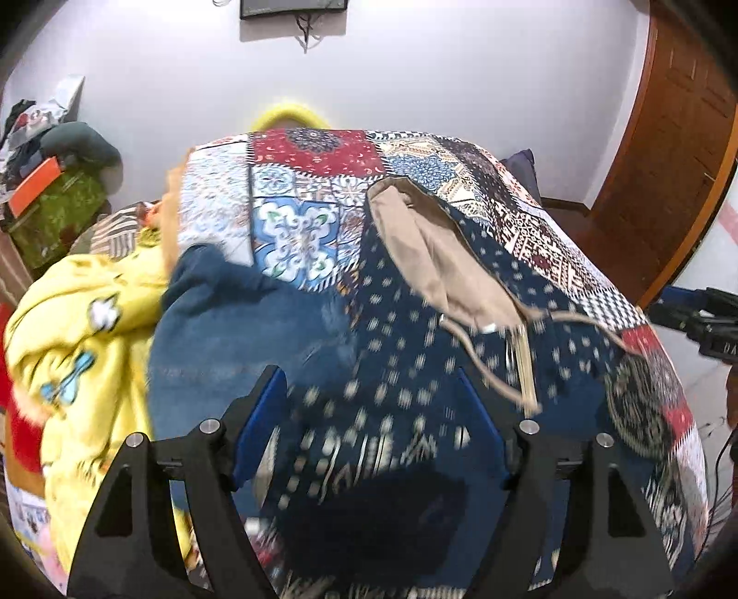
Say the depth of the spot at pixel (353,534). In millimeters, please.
about 151 millimeters
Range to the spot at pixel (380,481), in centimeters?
about 17.6 centimeters
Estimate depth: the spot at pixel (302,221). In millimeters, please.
about 370 millimeters
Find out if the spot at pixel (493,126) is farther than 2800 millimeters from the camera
no
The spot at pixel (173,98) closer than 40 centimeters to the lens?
no
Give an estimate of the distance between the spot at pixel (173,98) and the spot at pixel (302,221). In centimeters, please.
about 110.8 centimeters
